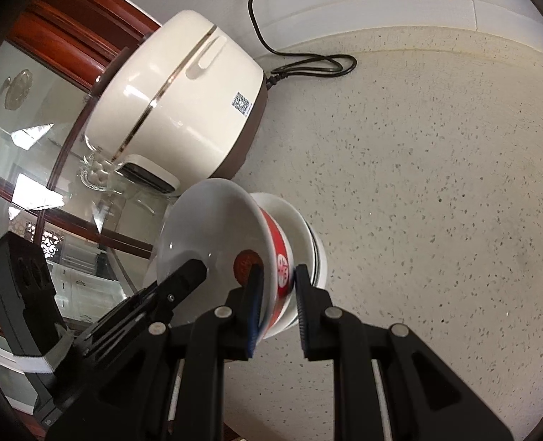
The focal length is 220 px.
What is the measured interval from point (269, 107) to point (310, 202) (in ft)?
0.696

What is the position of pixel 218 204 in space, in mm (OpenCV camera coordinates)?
(-35, -11, 144)

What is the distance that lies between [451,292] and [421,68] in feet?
1.002

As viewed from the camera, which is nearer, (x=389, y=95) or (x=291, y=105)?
(x=389, y=95)

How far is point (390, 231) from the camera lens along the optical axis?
0.184 meters

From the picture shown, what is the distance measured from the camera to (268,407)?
0.180 meters

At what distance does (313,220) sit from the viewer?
23.4cm

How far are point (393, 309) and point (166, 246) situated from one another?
19.5 centimetres

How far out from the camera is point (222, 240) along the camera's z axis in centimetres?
15.9

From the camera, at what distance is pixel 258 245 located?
0.146m

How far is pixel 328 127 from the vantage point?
0.866 feet

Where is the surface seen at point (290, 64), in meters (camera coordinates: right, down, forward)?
(0.033, -0.296, 0.339)

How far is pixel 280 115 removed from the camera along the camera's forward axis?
1.064ft

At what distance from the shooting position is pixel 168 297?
0.133 meters

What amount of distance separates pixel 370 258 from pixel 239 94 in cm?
25.8

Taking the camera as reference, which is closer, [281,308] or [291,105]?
[281,308]

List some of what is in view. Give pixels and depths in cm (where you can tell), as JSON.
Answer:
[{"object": "glass cabinet", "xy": [44, 171]}, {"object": "rice cooker", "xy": [179, 97], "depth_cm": 21.5}]

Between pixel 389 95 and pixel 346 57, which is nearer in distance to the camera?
pixel 389 95
